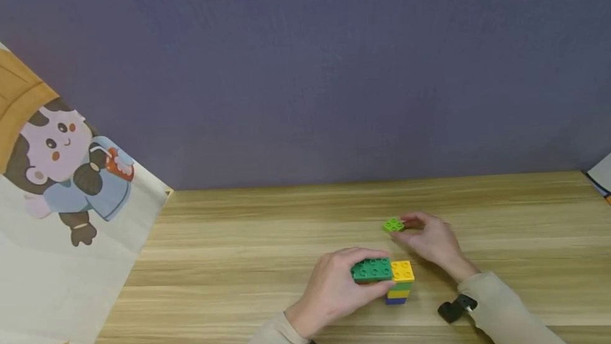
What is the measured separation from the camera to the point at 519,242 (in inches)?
21.53

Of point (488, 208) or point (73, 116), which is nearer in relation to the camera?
point (73, 116)

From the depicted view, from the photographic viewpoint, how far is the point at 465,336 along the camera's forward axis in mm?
437

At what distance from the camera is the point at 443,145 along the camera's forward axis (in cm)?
77.8

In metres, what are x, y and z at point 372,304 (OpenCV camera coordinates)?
(0.121, 0.266, 0.505)

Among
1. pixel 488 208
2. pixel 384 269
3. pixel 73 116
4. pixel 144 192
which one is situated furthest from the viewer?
pixel 144 192

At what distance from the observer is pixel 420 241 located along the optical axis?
1.652 ft

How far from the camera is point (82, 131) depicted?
0.562 m

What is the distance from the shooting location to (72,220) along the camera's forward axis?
19.84 inches

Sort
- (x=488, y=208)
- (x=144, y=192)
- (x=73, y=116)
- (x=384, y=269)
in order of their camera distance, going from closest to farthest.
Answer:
(x=384, y=269), (x=73, y=116), (x=488, y=208), (x=144, y=192)

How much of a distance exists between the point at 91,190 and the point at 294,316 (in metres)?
0.455

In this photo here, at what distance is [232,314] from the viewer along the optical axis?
0.518 meters

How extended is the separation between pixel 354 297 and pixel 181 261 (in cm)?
40.4

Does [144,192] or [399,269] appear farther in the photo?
[144,192]

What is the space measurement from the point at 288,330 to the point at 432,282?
0.304 metres

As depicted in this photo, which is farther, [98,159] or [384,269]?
[98,159]

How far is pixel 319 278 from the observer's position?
38.4cm

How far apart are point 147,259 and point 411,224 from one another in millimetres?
562

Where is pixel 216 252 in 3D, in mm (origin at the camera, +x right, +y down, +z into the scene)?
(-188, 189, 614)

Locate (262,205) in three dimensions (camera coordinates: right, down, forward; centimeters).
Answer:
(-10.4, 8.9, 70.6)

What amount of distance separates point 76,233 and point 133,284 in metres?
0.165

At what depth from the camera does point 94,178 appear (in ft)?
1.854

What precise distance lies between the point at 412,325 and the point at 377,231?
203mm
